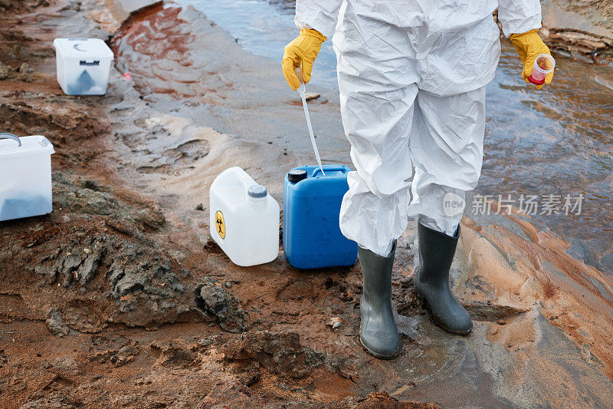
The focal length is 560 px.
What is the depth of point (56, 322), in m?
2.148
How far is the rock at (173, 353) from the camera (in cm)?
203.3
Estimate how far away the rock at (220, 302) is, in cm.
238.7
